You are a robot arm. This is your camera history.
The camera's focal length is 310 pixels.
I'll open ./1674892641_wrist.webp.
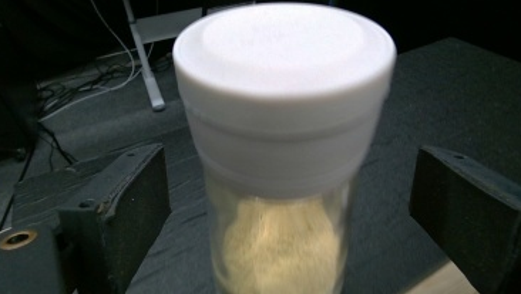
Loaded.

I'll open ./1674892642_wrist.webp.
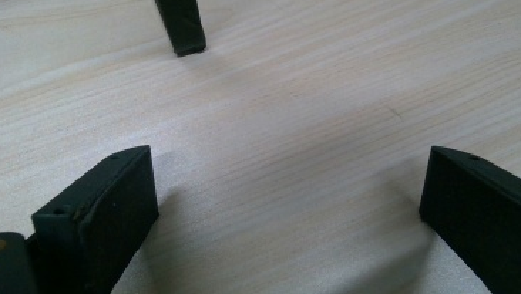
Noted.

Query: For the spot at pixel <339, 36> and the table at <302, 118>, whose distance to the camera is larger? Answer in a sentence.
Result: The spot at pixel <339, 36> is more distant.
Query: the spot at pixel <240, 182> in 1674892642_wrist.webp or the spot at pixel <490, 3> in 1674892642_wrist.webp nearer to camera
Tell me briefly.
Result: Should be the spot at pixel <240, 182> in 1674892642_wrist.webp.
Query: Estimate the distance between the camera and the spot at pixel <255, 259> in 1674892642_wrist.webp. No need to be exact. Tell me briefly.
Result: Around 0.1m.
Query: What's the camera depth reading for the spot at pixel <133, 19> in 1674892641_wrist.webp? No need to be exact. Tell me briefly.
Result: Approximately 2.2m.
